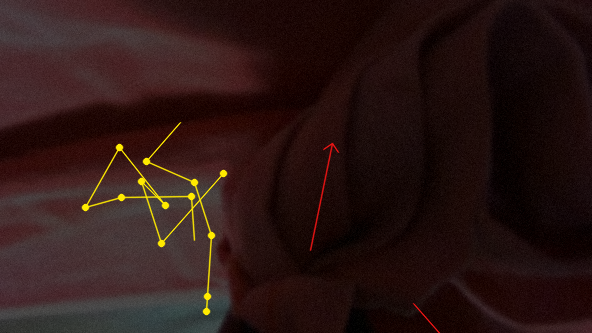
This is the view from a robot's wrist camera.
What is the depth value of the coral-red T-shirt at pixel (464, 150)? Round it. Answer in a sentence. The z-distance from the camera to the coral-red T-shirt at pixel (464, 150) is 8 cm.
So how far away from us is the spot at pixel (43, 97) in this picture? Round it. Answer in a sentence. Measured from the camera, the spot at pixel (43, 97) is 10 cm away.
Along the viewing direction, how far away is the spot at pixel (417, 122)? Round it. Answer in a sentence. The depth of the spot at pixel (417, 122) is 8 cm.
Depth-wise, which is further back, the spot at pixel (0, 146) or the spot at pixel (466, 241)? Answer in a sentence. Of the spot at pixel (0, 146) and the spot at pixel (466, 241), the one sitting further away is the spot at pixel (0, 146).
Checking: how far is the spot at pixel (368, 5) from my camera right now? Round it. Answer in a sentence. The range from the camera to the spot at pixel (368, 5) is 9 cm.
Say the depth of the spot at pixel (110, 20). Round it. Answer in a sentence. From the viewpoint of this photo, the spot at pixel (110, 20) is 9 cm away.
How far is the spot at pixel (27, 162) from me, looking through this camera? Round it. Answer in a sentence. In camera coordinates, the spot at pixel (27, 162) has a depth of 11 cm.
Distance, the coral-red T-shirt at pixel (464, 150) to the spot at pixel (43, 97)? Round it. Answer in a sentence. A straight line from the coral-red T-shirt at pixel (464, 150) to the spot at pixel (43, 97) would be 8 cm long.
